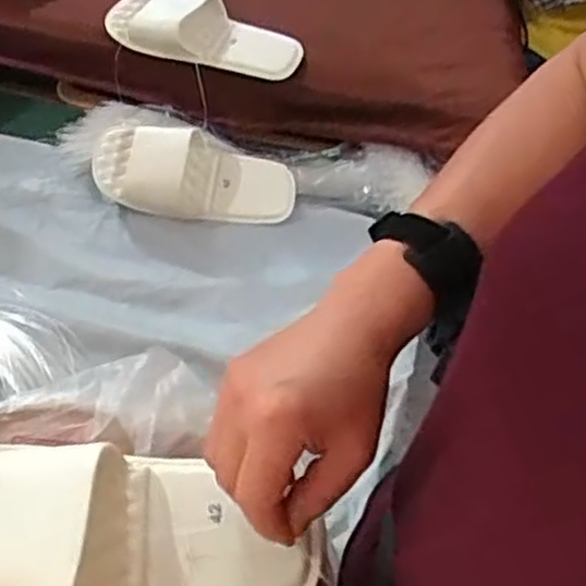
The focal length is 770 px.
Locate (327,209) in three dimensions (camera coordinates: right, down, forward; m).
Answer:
(0.036, -0.097, 0.877)

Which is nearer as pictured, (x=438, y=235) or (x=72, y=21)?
(x=438, y=235)

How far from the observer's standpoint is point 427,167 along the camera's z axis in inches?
35.19

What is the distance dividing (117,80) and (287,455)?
2.126 ft

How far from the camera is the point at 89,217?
2.787 ft

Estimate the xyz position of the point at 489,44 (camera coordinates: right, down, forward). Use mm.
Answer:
(244, -314, 965)

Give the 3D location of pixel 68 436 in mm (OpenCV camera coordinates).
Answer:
(-139, 86, 473)

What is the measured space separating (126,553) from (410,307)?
20.0 centimetres

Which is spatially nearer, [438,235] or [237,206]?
[438,235]

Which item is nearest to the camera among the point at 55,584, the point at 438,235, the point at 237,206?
the point at 55,584

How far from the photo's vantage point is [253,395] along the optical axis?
39.6 centimetres

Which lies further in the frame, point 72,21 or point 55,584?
point 72,21

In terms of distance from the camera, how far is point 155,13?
0.868m

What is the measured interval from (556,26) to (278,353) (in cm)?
107.3

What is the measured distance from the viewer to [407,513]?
1.260 ft

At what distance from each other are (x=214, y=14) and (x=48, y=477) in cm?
63.7

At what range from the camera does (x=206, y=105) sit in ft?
2.921

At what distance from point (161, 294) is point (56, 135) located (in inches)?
10.45

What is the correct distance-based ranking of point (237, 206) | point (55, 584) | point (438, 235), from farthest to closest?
point (237, 206)
point (438, 235)
point (55, 584)

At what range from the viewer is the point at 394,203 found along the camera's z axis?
0.880 metres

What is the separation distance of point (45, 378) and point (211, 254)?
0.223 meters

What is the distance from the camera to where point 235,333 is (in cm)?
78.7

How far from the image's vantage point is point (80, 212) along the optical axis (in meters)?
0.850
